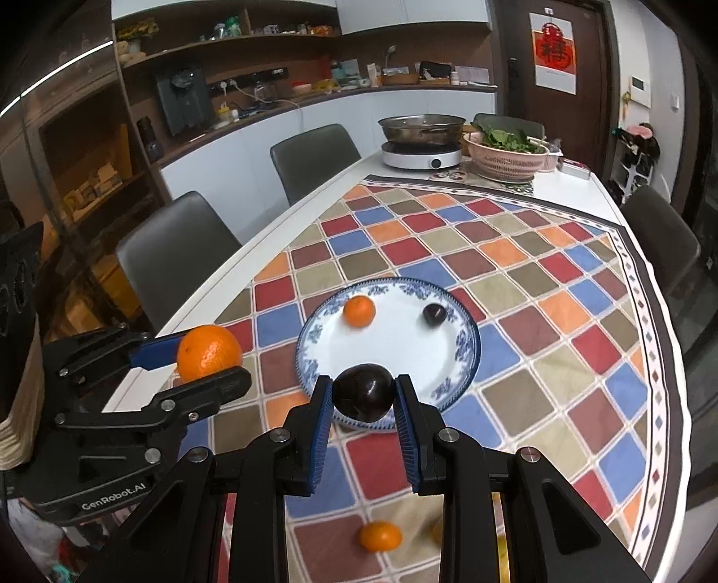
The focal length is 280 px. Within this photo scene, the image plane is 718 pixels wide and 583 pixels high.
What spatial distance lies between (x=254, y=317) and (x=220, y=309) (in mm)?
83

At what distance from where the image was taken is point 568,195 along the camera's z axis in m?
0.564

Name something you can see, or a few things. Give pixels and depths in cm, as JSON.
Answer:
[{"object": "dark plum", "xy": [363, 391], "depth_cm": 10.7}]

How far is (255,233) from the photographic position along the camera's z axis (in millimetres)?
1162

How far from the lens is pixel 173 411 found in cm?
8.7

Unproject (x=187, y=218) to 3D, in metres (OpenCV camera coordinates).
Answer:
(-0.573, -0.296, 0.738)

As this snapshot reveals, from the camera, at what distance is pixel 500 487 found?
0.062 meters

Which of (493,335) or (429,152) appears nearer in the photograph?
(493,335)

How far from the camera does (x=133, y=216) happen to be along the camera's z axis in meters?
0.852

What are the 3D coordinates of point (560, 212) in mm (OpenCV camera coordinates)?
(467, -230, 504)

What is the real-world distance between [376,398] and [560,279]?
16.22 inches

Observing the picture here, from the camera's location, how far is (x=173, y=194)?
75.9cm

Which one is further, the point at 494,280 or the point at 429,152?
the point at 429,152

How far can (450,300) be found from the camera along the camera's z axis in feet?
1.146

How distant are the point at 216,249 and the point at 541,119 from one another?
2327 millimetres

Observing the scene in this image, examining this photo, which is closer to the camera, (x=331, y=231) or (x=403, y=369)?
(x=403, y=369)

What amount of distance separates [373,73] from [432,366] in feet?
6.945

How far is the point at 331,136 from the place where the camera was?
0.911 metres
